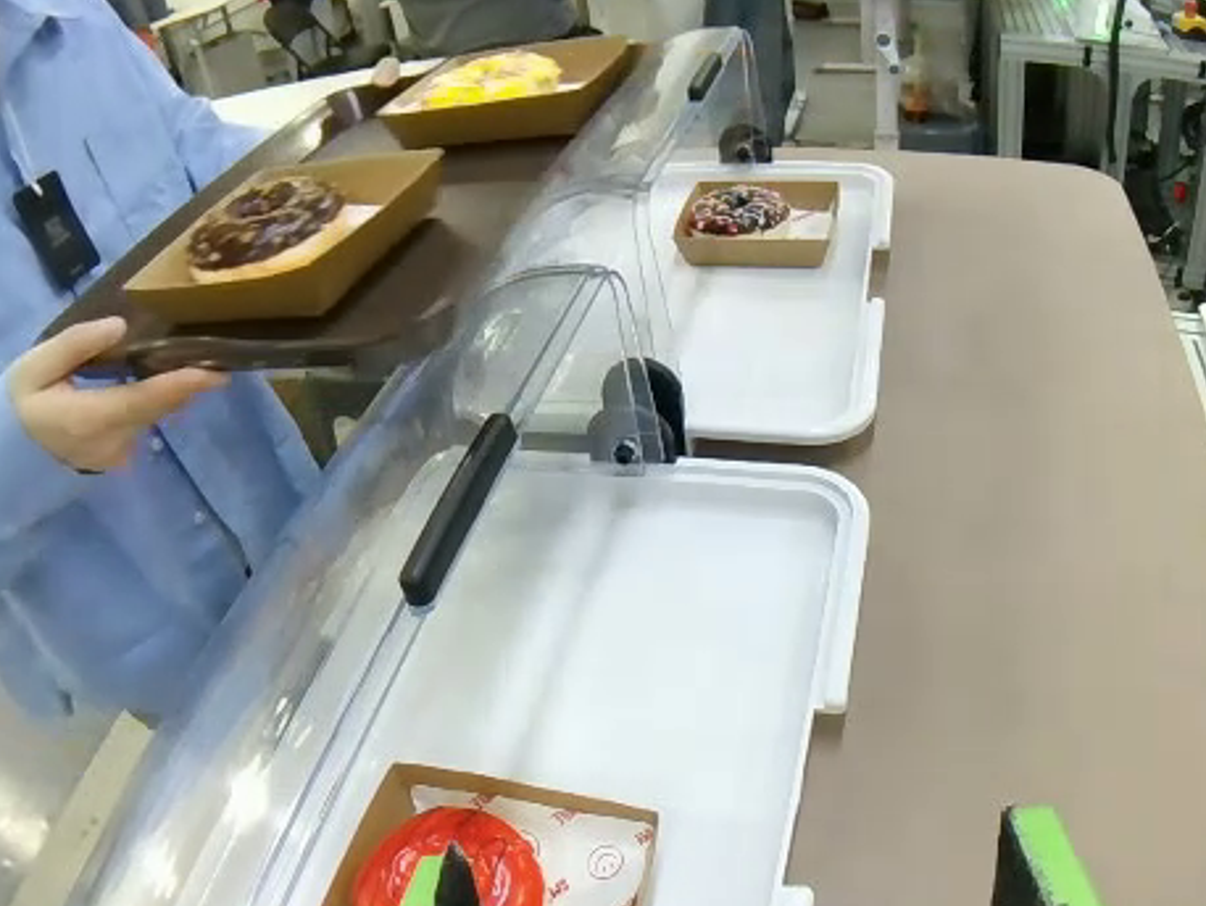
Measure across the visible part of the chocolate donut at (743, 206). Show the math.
Physical size ≈ 8.6 cm
Edge pixels: (693, 210), (788, 210)
Size in the image = 788 − 693 = 95 px
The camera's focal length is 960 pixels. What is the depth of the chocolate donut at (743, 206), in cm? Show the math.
Distance = focal length × physical size ÷ size in the image = 960 × 8.6 ÷ 95 = 86.9 cm
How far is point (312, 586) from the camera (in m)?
0.370
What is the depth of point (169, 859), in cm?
29.8
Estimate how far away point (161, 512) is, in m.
0.596
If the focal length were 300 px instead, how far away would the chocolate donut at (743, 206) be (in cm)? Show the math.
Distance = focal length × physical size ÷ size in the image = 300 × 8.6 ÷ 95 = 27.2 cm
